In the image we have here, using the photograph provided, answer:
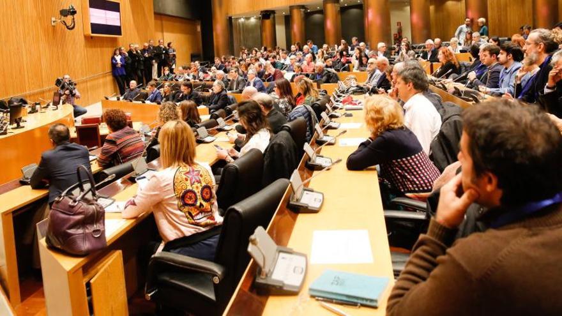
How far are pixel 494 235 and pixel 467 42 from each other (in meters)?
12.7

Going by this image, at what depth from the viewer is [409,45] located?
13867 millimetres

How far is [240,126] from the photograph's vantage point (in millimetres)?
5891

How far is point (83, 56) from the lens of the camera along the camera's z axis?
14.2 m

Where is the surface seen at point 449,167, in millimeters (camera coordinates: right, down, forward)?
(775, 44, 2334)

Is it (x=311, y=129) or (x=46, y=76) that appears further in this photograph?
(x=46, y=76)

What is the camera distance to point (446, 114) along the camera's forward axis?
343 cm

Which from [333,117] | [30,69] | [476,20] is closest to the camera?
[333,117]

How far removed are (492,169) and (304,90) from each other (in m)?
5.80

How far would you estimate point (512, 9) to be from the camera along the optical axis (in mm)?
16531

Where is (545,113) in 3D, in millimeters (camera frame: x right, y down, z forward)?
(618, -103, 1187)

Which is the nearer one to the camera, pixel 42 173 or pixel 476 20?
pixel 42 173

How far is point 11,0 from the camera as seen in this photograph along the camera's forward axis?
1120 centimetres

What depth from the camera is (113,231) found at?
2699mm

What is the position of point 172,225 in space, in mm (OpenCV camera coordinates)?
(-607, 374, 2822)

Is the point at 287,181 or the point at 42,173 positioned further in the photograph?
the point at 42,173

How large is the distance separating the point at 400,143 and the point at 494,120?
1.94m

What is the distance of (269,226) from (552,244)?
123 cm

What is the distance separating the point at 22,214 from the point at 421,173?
10.4 feet

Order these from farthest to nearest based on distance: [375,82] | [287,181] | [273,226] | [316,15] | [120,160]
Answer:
[316,15]
[375,82]
[120,160]
[287,181]
[273,226]

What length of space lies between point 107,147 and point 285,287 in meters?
3.58

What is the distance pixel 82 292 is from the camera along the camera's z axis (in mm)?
2408

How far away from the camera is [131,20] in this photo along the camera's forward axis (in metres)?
16.9
